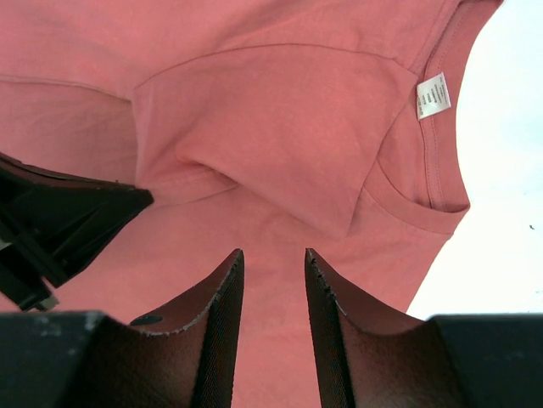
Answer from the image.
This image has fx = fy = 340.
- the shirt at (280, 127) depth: 0.277 meters
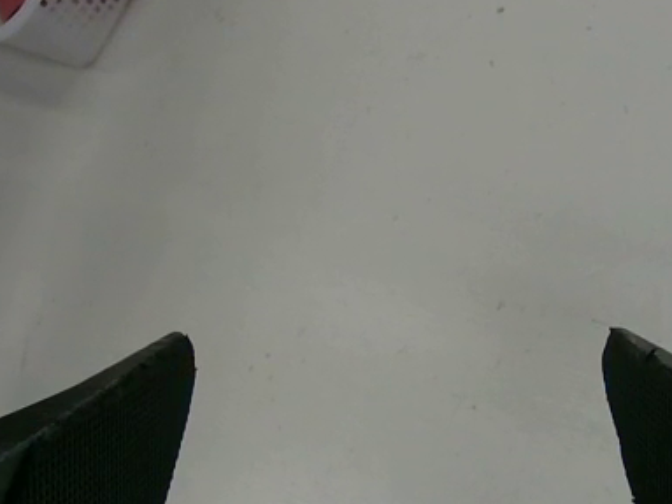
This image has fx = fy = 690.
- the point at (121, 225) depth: 0.604 meters
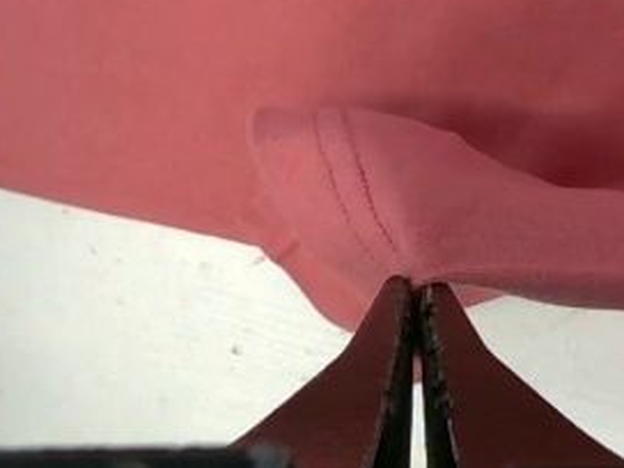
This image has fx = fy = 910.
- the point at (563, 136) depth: 0.269 meters
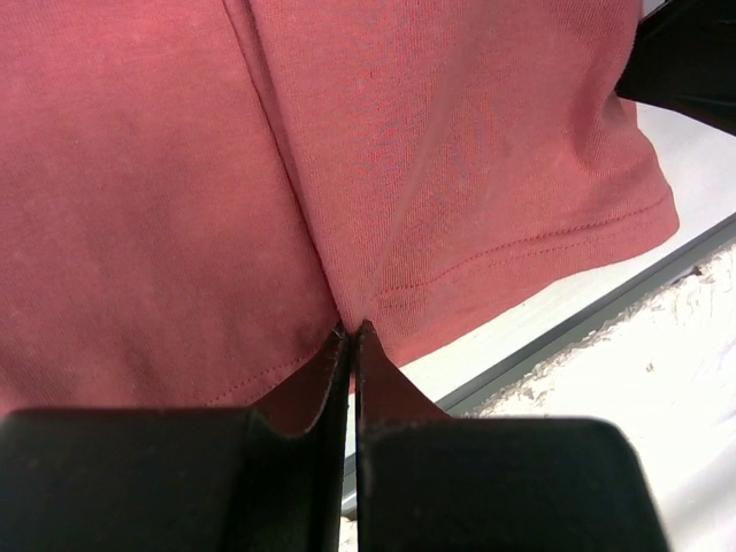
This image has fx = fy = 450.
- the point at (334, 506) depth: 0.075 meters
